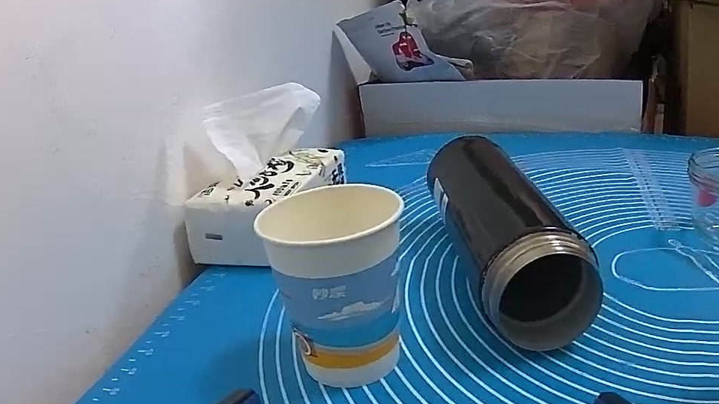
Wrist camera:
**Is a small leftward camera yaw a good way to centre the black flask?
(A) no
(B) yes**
A

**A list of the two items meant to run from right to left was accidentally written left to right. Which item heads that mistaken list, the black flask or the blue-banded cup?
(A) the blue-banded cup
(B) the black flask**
A

